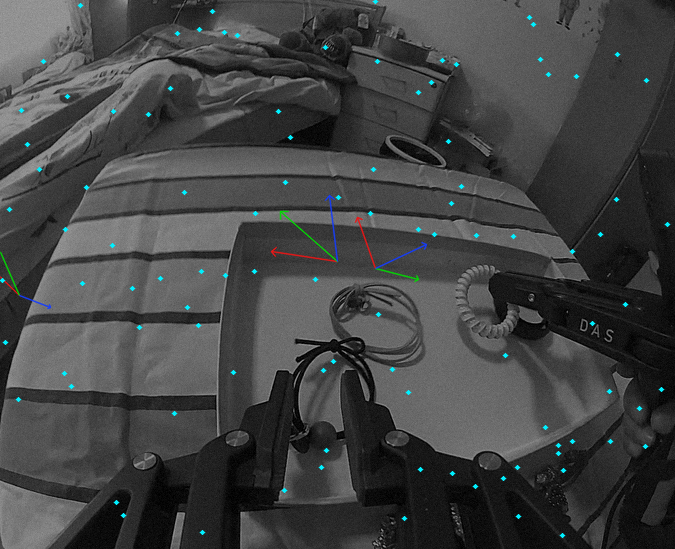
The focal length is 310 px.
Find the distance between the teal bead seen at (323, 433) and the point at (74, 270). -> 19.5 cm
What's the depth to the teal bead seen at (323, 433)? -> 12.2 cm
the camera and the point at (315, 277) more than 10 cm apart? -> Yes
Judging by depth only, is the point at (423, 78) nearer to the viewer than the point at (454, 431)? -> No
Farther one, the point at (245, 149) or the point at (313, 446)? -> The point at (245, 149)
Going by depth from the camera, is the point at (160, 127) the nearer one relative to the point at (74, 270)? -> No
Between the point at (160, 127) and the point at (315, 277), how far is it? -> 62.1 cm
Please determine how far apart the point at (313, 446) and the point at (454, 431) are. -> 8.2 cm
